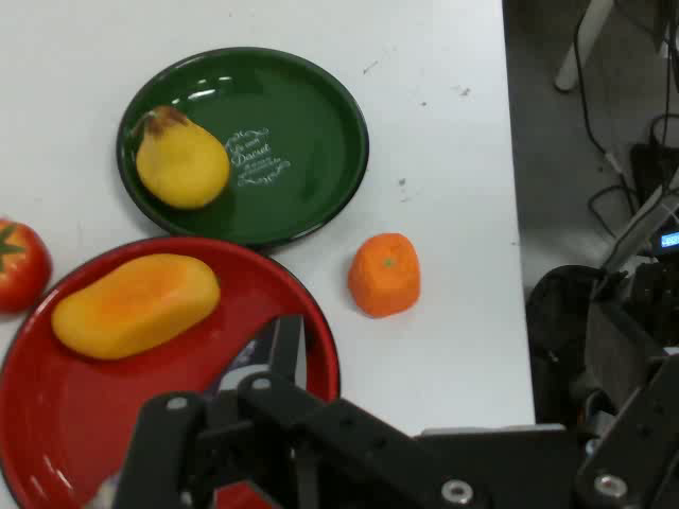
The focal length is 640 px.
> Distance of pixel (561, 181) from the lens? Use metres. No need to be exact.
1.25 m
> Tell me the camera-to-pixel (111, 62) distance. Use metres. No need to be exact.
0.60 m
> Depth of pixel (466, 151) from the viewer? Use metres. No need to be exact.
0.58 m
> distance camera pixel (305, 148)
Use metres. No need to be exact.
0.56 m
